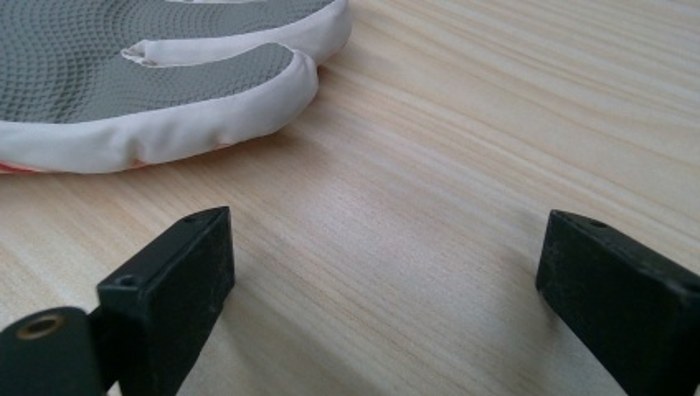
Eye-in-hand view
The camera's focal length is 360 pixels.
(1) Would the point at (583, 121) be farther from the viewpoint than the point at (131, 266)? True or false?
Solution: true
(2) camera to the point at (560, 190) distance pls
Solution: ~11.5 cm
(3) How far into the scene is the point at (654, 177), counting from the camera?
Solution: ~11.8 cm
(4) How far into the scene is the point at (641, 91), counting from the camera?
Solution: ~13.5 cm
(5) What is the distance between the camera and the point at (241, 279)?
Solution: ~10.2 cm
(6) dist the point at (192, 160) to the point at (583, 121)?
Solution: ~13.9 cm
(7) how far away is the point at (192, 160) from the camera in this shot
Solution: ~12.0 cm
